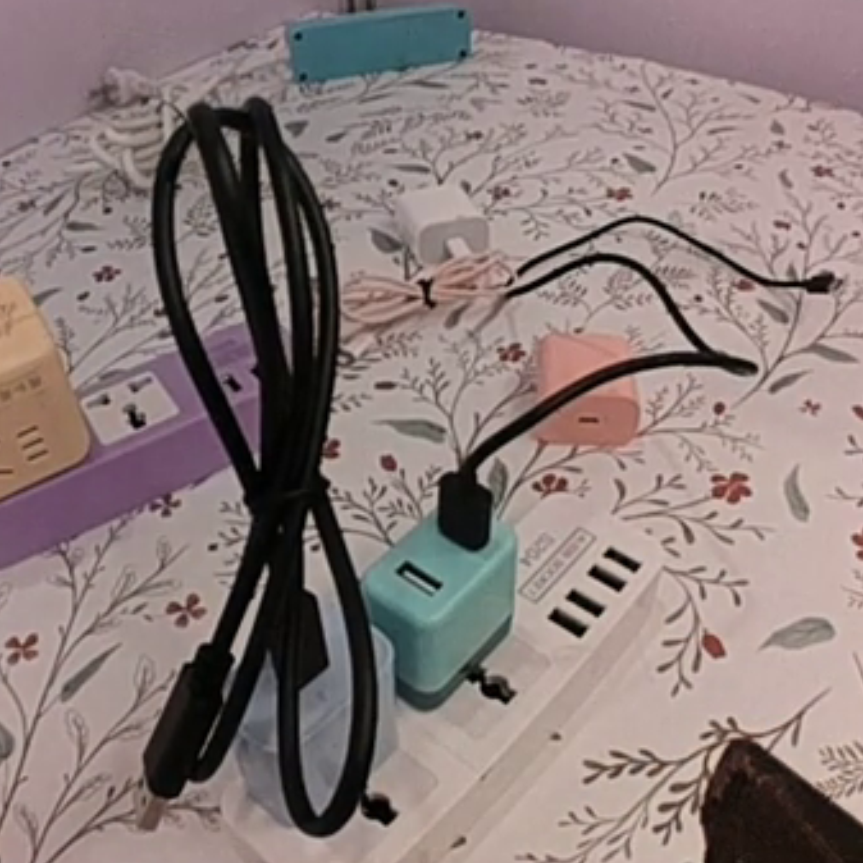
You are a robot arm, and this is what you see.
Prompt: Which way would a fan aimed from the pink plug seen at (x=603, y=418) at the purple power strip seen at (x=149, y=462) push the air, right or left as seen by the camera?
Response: left

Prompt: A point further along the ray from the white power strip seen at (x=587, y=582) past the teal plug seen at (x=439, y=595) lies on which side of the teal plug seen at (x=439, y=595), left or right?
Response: left

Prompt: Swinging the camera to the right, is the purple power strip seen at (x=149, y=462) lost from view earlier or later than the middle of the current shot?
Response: earlier

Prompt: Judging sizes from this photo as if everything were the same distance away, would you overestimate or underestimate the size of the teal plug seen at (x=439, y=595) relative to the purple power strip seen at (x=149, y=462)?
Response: overestimate

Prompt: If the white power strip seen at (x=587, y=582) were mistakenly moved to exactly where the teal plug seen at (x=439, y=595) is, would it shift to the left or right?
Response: left

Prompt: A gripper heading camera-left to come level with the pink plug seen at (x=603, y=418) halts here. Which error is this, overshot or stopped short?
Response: overshot

